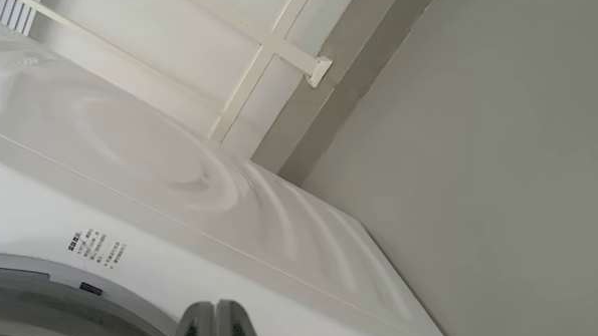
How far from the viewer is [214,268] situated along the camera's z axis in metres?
0.45

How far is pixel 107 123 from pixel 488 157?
0.57m

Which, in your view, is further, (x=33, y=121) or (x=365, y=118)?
(x=365, y=118)

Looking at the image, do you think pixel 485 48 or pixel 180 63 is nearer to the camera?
pixel 485 48

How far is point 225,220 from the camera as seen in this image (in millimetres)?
559

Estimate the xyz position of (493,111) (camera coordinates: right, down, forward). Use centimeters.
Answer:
(29.8, -8.1, 88.5)

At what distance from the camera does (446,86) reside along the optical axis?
1038mm

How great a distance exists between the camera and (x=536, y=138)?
2.546 ft

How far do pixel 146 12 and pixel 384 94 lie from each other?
661 mm

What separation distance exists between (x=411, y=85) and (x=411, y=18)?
0.20 meters

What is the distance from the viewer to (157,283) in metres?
0.44

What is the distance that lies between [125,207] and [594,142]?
570 millimetres

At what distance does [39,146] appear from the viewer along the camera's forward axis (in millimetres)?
434

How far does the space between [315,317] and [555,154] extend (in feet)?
1.38

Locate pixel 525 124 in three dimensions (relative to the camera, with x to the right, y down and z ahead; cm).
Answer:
(31.6, -5.4, 80.7)

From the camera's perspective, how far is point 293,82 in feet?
4.98

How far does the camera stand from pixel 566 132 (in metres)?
0.74

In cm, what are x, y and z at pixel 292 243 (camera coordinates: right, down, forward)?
(-0.8, 9.5, 63.4)

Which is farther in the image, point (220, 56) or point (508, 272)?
point (220, 56)

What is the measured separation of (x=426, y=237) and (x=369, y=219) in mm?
178

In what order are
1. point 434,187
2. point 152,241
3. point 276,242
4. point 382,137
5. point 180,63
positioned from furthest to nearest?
point 180,63 → point 382,137 → point 434,187 → point 276,242 → point 152,241

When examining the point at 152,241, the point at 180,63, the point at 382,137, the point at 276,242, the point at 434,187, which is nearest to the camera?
the point at 152,241

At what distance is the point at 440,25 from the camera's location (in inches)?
46.41
